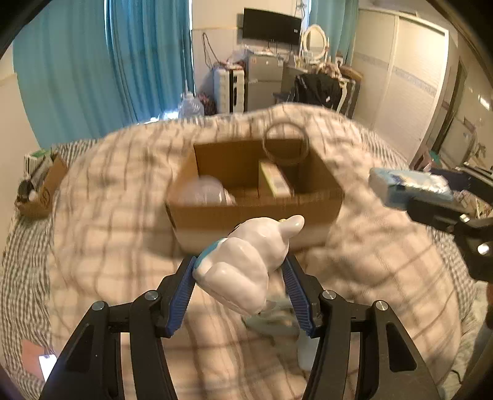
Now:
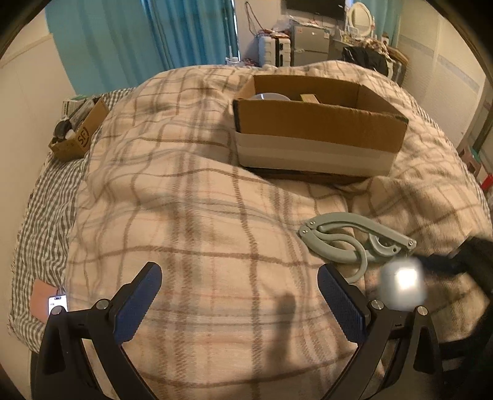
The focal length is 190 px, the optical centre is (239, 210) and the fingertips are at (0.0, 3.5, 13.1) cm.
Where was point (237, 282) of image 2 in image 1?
[182, 367]
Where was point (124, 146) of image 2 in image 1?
[81, 232]
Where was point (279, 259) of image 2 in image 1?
[217, 346]
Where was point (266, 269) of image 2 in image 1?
[206, 354]
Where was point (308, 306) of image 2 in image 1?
[247, 372]
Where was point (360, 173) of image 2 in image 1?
[296, 245]
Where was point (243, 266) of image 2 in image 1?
[186, 355]
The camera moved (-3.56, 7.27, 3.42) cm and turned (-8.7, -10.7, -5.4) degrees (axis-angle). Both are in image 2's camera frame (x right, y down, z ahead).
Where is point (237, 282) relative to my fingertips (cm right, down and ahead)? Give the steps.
Same point in image 1: (182, 367)
Lens distortion: too large to triangulate
Estimated depth ≈ 12.2 cm
Right of the camera ≈ -0.2 cm
Down from the camera ≈ 4.8 cm
From the fingertips = (right, down, depth) - fingertips = (-0.2, 4.8, 12.2) - (0.0, 3.5, 13.1) = (-0.2, 1.3, -0.9) cm
Would closing now pinch that exact spot? maybe
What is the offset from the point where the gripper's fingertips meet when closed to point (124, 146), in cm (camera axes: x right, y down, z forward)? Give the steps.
Same point in image 1: (81, 232)
Lens distortion: too large to triangulate
Estimated depth ≈ 22.7 cm
Right of the camera ≈ -16.6 cm
Down from the camera ≈ -9.4 cm
From the fingertips = (right, down, depth) - fingertips = (-16.6, -9.4, 22.7) - (0.0, 3.5, 13.1) = (-16.6, -12.9, 9.6) cm
Would closing now pinch that exact spot? no
